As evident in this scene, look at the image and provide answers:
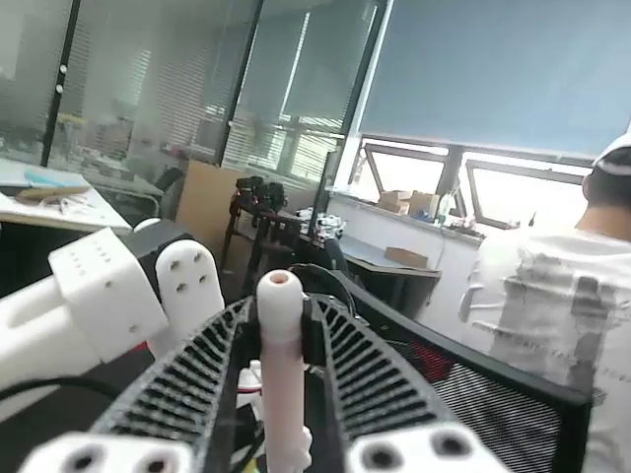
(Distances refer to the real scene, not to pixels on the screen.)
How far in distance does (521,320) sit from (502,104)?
158.7cm

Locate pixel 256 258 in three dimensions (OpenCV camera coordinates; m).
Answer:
(-0.341, 0.107, 2.178)

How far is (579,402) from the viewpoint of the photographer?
0.536 metres

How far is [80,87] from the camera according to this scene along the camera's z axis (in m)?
2.202

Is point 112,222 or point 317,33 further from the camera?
point 317,33

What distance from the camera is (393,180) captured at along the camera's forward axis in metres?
2.504

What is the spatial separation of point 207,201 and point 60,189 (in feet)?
3.102

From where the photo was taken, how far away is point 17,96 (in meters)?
2.025

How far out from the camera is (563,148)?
71.13 inches

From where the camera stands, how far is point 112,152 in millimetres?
2390

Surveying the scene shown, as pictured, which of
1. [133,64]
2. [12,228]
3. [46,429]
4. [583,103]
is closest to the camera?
[46,429]

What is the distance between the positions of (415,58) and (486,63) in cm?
47.4

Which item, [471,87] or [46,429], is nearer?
[46,429]

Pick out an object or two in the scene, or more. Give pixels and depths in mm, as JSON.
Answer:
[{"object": "marker", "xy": [281, 366], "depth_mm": 132}]

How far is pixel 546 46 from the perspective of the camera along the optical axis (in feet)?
6.299

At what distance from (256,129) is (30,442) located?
8.622ft

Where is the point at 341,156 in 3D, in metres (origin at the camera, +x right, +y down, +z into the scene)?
(0.099, -0.517, 2.843)

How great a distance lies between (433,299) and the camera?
2.131 m
